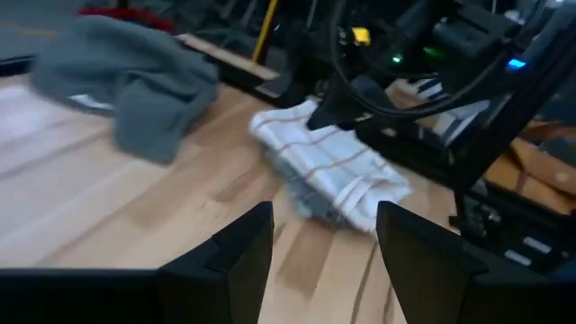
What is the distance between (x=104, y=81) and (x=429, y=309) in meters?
0.521

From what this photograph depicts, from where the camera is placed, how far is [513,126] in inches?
18.14

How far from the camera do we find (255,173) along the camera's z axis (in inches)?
17.10

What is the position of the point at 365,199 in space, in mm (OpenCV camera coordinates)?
(98, 46, 383)

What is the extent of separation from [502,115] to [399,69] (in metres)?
0.251

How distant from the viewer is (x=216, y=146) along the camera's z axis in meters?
0.457

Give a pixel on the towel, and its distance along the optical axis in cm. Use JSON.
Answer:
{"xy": [351, 183], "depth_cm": 38.0}

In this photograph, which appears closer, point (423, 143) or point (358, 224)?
point (358, 224)

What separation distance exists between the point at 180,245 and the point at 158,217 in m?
0.046

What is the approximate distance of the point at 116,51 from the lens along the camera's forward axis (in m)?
0.463

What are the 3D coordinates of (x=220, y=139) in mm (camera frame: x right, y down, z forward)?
(-114, -42, 475)

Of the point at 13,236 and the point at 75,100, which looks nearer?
the point at 13,236

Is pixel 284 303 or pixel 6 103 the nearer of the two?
pixel 284 303

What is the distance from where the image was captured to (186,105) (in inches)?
17.94

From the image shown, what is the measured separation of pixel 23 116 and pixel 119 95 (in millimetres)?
117

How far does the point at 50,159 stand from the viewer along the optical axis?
339 millimetres

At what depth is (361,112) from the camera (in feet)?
1.195

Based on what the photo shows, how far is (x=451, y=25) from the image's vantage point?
29.7 centimetres
